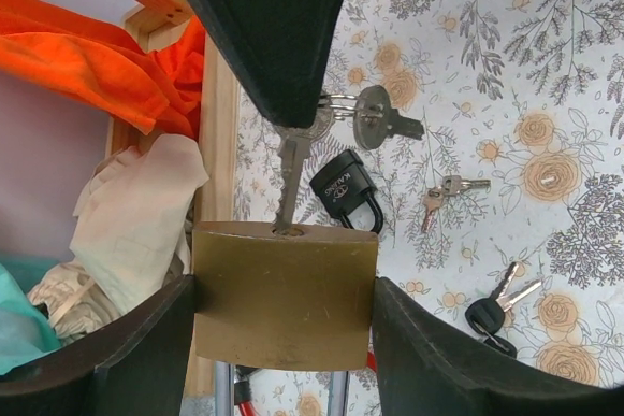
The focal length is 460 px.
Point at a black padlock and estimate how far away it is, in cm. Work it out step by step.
Pixel: (344, 188)
Edge pixels: (329, 212), (373, 184)
Size in the image = √((373 − 329)² + (212 − 184)²) = 52 px
Real size ≈ 5.2 cm
Distance from the camera = focal length × real size ÷ size in the image = 460 × 5.2 ÷ 52 = 46.0 cm
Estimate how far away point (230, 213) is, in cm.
57.9
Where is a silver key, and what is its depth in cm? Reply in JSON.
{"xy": [296, 138], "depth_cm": 13.1}
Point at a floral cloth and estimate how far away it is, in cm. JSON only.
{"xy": [546, 59], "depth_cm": 38.0}
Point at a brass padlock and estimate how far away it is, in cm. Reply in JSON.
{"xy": [284, 285], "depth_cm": 13.8}
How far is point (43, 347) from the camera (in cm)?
51.1
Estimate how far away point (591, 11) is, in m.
0.36
